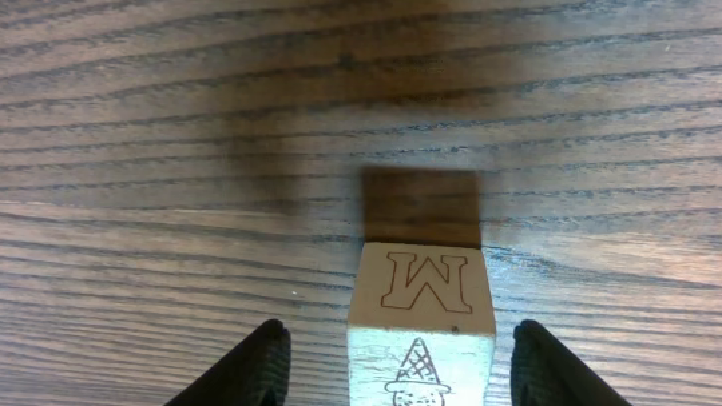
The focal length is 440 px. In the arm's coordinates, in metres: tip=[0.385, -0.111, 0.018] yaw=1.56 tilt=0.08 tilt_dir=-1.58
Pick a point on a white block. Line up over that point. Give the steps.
White block: pixel (421, 311)
Spot straight below the gripper: (390, 344)
Gap right in the image: about 0.007 m
Gap up in the image: about 0.010 m
Image right, in the arm's axes = (cos(yaw), sin(yaw)) = (cos(1.56), sin(1.56)) = (0.011, 1.000)
Image up, in the arm's axes = (-sin(yaw), cos(yaw)) = (-1.000, 0.011)
Move = gap right * image right + gap up * image up = 0.007 * (0.011, 1.000) + 0.010 * (-1.000, 0.011) = (-0.010, 0.007) m
Target = tip + move = (0.385, -0.111) + (-0.010, 0.007) = (0.375, -0.104) m
Distance to move = sqrt((-0.010)^2 + 0.007^2) = 0.012 m
Lined up before the move (within 0.02 m)? 0.012 < 0.02, so yes
